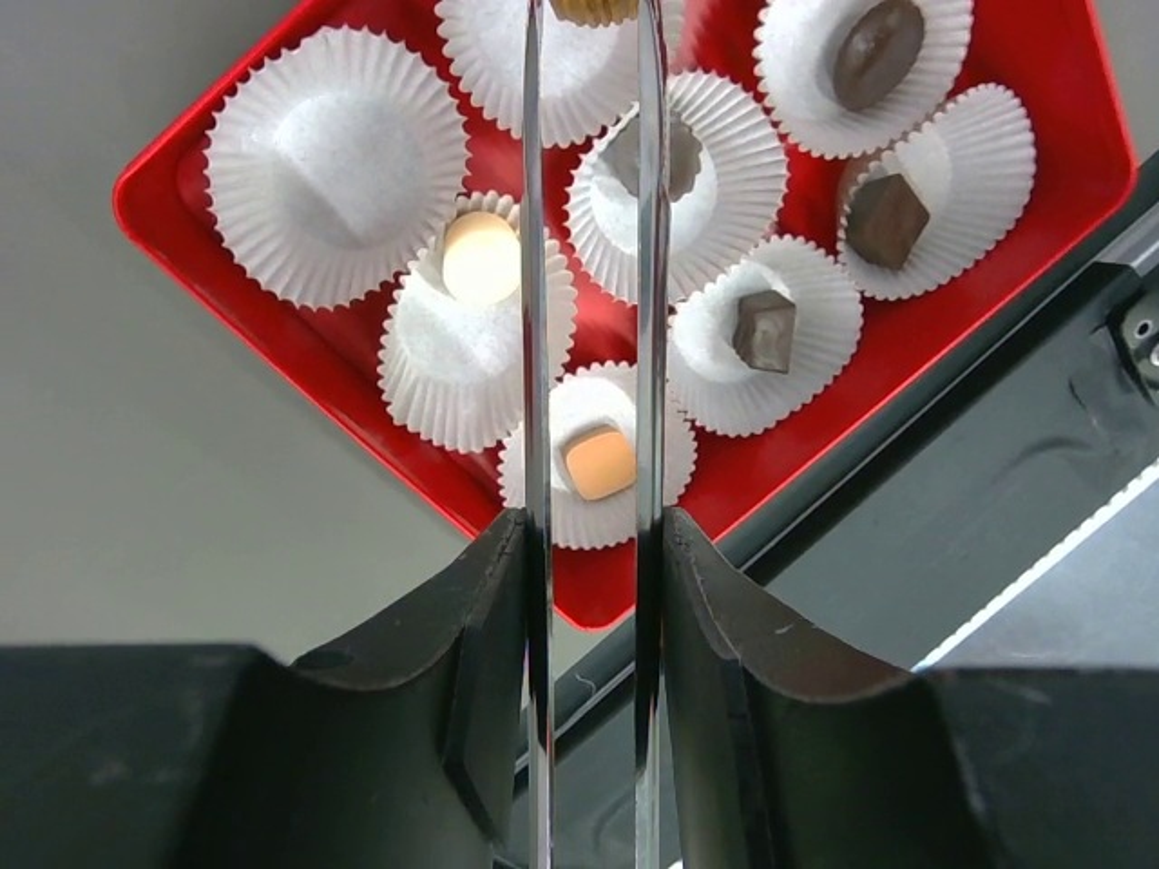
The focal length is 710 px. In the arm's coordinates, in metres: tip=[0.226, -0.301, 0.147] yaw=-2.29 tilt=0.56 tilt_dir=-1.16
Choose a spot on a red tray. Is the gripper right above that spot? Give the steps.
Red tray: pixel (1040, 46)
Going straight down, the gripper lands at: (513, 378)
Error right in the picture ≈ 0.174 m
Error up in the picture ≈ 0.107 m
Picture right, in the arm's axes = (cos(yaw), sin(yaw)) = (cos(-2.29), sin(-2.29)) = (-0.659, -0.752)
Picture up, in the arm's axes = (-sin(yaw), cos(yaw)) = (0.752, -0.659)
Move = error right × picture right + error up × picture up = 0.174 × (-0.659, -0.752) + 0.107 × (0.752, -0.659) = (-0.034, -0.201) m
Goal = tip + move = (0.226, -0.301) + (-0.034, -0.201) = (0.192, -0.502) m
Distance to move = √((-0.034)² + (-0.201)²) = 0.204 m
Lined up (within 0.02 m)? 0.204 ≥ 0.02, so no
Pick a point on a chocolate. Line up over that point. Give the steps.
Chocolate: pixel (879, 53)
Going straight down, the gripper lands at: (513, 378)
Error right in the picture ≈ 0.130 m
Error up in the picture ≈ 0.107 m
Picture right, in the arm's axes = (cos(yaw), sin(yaw)) = (cos(-2.29), sin(-2.29)) = (-0.659, -0.752)
Picture up, in the arm's axes = (-sin(yaw), cos(yaw)) = (0.752, -0.659)
Move = error right × picture right + error up × picture up = 0.130 × (-0.659, -0.752) + 0.107 × (0.752, -0.659) = (-0.005, -0.168) m
Goal = tip + move = (0.226, -0.301) + (-0.005, -0.168) = (0.221, -0.469) m
Distance to move = √((-0.005)² + (-0.168)²) = 0.168 m
Lined up before the move (within 0.02 m)? 0.168 ≥ 0.02, so no
